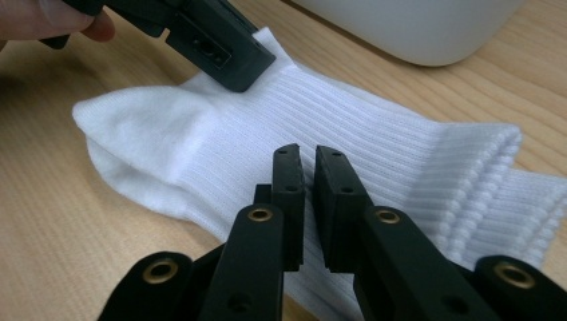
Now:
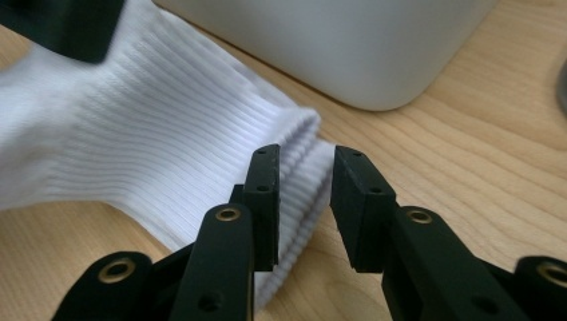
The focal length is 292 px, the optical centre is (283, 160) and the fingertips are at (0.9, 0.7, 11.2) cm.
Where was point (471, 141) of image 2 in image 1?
[524, 103]
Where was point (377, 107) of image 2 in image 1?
[426, 63]
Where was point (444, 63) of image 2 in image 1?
[497, 28]
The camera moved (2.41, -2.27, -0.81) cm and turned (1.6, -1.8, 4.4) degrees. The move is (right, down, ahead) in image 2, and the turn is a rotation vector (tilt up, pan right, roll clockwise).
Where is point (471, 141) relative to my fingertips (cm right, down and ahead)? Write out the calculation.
In image 1: (524, 103)
Lens distortion: small
With the camera's turn undone = (524, 103) rotated by (-1.6, 1.8, -4.4) degrees = (533, 91)
Shift in x = 533 - 471 = 62 px
Pixels from centre = 533 - 283 = 250 px
Depth = (focal length * move right - pixels from centre * move ahead) / shift = (292 * 2.41 - 250 * (-0.81)) / 62 = (703.72 - (-202.5)) / 62 = 906.22 / 62 = 14.6 cm
Right of the camera = (x - centre x) * depth / focal length = (471 - 283) * 14.6 / 292 = 9.4 cm
Down from the camera = (y - centre y) * depth / focal length = (141 - 160) * 14.6 / 292 = -0.9 cm
Offset = (right, down, depth) - fingertips = (9.4, -0.9, 14.6) - (0.9, 0.7, 11.2) = (8.5, -1.6, 3.4) cm
Would closing now pinch that exact spot? no
